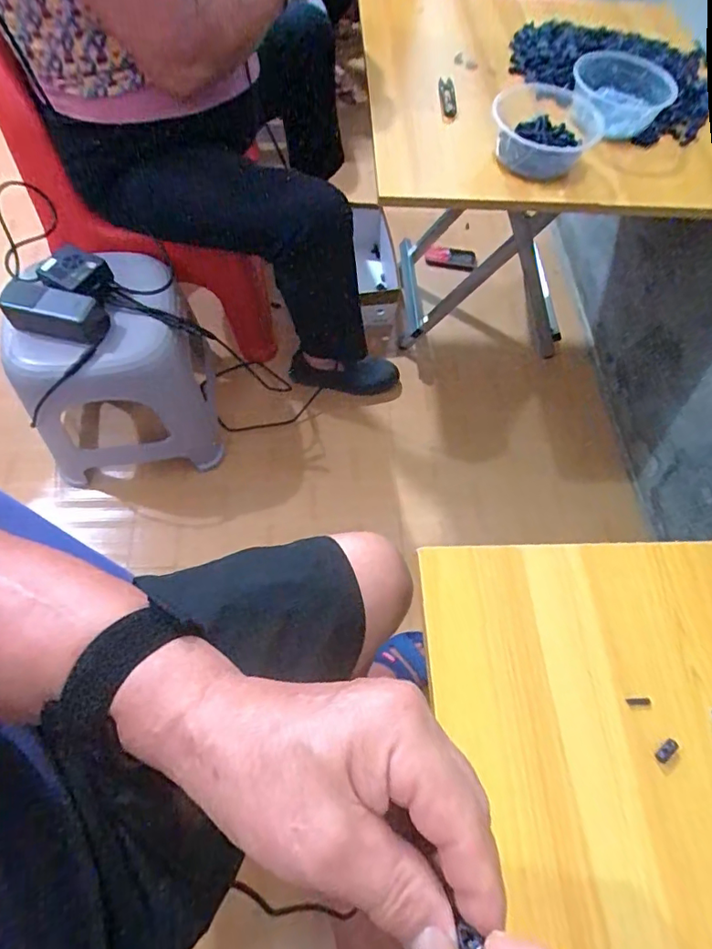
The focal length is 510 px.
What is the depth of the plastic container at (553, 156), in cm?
71.3
